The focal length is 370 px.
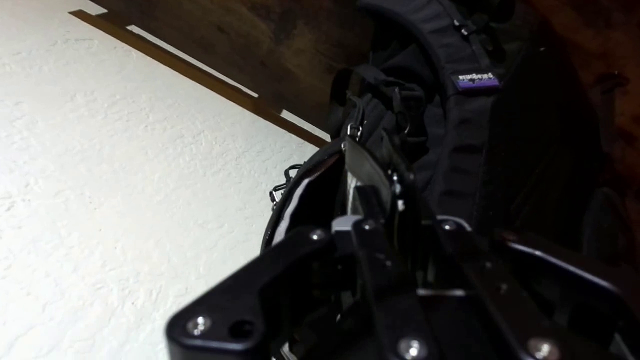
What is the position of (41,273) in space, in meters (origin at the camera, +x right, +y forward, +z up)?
(-0.191, 0.250, -0.063)

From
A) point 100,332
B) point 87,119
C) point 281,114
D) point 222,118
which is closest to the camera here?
point 100,332

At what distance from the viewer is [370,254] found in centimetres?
10.3

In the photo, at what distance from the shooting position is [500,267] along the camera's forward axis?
97 millimetres

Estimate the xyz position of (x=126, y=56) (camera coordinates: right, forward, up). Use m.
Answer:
(-0.266, 0.498, 0.169)

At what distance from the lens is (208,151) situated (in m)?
0.433

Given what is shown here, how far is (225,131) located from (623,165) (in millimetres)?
571

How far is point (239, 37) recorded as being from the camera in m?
0.501

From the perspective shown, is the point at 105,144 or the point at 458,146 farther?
the point at 105,144

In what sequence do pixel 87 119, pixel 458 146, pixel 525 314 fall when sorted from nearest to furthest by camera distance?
pixel 525 314 → pixel 458 146 → pixel 87 119

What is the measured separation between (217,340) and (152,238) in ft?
0.858

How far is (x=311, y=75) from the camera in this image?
518 millimetres

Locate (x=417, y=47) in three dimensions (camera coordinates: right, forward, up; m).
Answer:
(0.089, 0.341, 0.124)

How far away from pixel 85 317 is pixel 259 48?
1.268ft

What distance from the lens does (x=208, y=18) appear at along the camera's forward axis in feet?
1.619

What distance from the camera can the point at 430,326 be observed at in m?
0.075

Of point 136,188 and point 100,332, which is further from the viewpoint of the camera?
point 136,188

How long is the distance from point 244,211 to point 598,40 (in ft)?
1.563

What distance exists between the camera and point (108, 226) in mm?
299

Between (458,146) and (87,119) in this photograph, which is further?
(87,119)

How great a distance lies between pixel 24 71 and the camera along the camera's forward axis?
38.3cm

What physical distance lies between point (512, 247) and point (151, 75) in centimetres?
50.6
